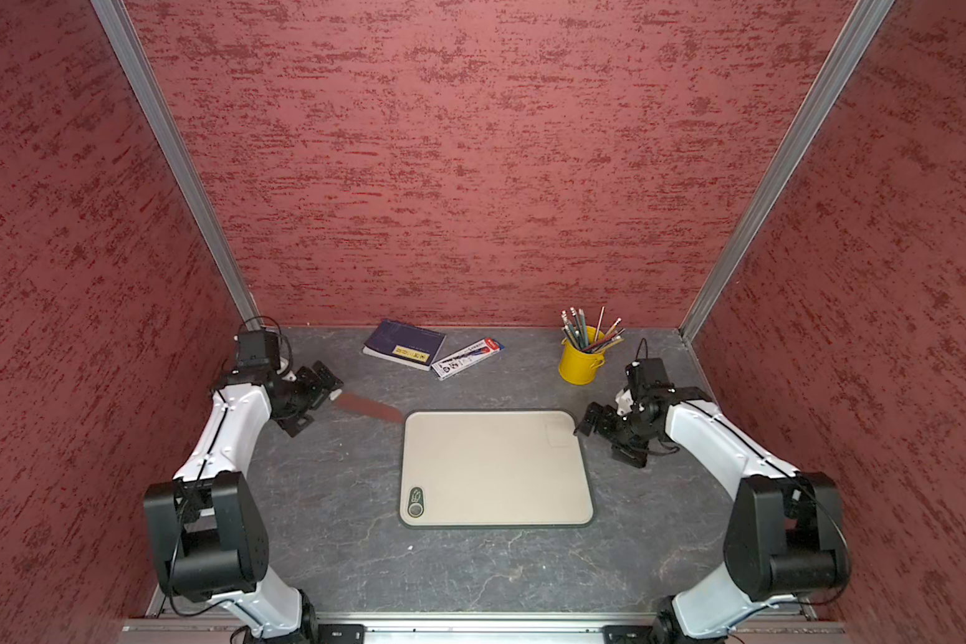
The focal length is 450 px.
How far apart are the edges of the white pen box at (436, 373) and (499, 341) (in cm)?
18.8
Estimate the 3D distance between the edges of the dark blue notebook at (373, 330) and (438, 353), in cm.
18.9
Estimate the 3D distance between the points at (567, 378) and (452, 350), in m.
0.300
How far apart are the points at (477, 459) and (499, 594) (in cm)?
26.7
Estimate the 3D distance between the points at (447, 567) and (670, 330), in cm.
86.5
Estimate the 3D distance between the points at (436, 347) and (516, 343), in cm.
21.7
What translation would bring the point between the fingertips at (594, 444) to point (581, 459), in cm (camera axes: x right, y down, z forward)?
-1.0, 4.2, 5.8
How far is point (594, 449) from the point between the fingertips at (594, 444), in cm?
9.0
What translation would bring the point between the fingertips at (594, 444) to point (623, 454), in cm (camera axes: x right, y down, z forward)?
2.5, 0.2, -9.1
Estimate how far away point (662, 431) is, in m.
0.665
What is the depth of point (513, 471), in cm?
95.2
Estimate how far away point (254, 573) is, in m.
0.470
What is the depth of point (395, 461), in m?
0.982
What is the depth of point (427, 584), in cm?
82.6
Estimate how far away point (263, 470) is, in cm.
97.3
